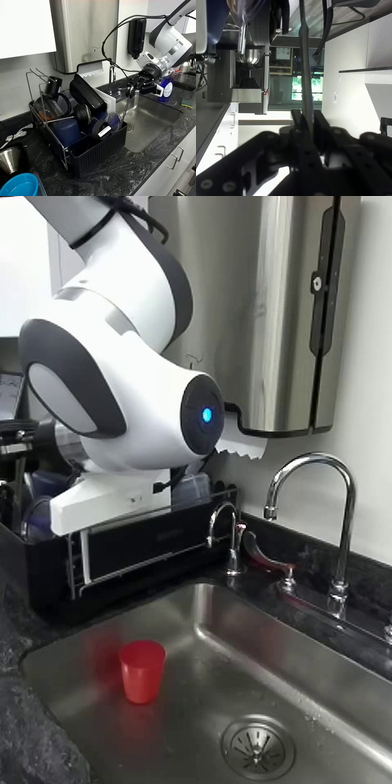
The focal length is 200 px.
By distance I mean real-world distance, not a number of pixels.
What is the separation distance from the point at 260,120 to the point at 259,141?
5.467 metres

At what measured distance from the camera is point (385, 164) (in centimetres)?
11.5

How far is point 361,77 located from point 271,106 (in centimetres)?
310.3

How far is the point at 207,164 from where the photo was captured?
20.35 inches

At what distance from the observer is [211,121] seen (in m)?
0.935

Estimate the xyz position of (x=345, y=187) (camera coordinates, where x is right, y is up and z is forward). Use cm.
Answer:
(2.1, -3.8, 8.8)

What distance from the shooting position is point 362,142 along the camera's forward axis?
123mm

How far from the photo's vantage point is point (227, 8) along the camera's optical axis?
330 mm

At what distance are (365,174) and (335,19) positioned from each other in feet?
14.159

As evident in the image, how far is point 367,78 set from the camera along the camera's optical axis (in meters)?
4.223

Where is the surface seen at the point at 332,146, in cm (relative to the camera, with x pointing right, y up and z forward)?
(2.3, -2.9, 12.4)

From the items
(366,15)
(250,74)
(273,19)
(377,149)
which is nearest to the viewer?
(377,149)

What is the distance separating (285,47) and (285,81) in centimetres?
111.3

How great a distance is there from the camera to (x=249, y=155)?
0.099m

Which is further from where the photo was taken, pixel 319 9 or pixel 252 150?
pixel 319 9

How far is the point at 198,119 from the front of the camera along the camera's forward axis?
100.7 centimetres

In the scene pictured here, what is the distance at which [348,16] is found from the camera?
12.797ft

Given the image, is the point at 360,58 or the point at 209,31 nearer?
the point at 209,31

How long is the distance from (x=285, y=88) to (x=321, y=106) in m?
1.311

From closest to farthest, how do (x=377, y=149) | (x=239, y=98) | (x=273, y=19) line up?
(x=377, y=149), (x=273, y=19), (x=239, y=98)

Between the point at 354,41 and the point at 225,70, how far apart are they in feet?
11.886

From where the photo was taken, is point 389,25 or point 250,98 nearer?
point 250,98

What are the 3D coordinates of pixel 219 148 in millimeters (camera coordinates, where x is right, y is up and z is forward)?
(-298, -203, 772)
